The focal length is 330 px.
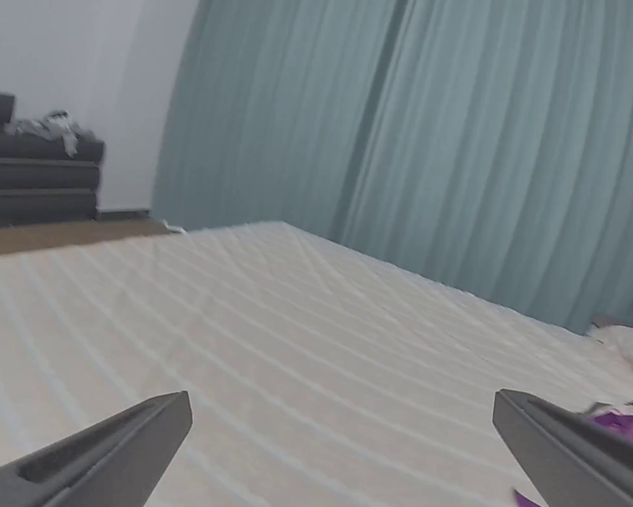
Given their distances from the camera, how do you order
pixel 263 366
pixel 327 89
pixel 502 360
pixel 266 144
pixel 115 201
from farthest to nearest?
pixel 115 201 > pixel 266 144 > pixel 327 89 > pixel 502 360 > pixel 263 366

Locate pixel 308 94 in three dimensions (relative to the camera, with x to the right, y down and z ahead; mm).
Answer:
(-54, -901, 1780)

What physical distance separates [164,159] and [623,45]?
2.961 meters

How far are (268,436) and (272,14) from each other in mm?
2243

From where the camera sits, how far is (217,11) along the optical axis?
1.986m

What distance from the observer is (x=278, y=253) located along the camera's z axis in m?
1.177

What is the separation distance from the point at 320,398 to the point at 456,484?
24.3 cm

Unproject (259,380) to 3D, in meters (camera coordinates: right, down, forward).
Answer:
(-0.093, 0.206, 0.521)

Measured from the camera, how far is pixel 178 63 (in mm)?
2138

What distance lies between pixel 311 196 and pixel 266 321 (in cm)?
124.7

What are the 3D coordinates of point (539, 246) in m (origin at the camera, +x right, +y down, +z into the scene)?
(1.072, -0.025, 1.403)

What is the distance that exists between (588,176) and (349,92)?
4.243 ft

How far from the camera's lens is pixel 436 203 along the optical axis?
5.219ft

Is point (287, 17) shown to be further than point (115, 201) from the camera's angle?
No

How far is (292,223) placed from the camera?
6.378ft

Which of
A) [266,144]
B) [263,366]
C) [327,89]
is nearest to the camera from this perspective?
[263,366]

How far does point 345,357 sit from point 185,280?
16.68 inches

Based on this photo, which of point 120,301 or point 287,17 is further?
point 287,17

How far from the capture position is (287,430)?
1.429 ft

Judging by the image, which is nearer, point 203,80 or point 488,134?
point 488,134

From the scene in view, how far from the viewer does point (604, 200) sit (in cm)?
123.3

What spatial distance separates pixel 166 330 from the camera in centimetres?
57.6

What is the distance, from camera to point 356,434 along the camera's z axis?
0.455 m
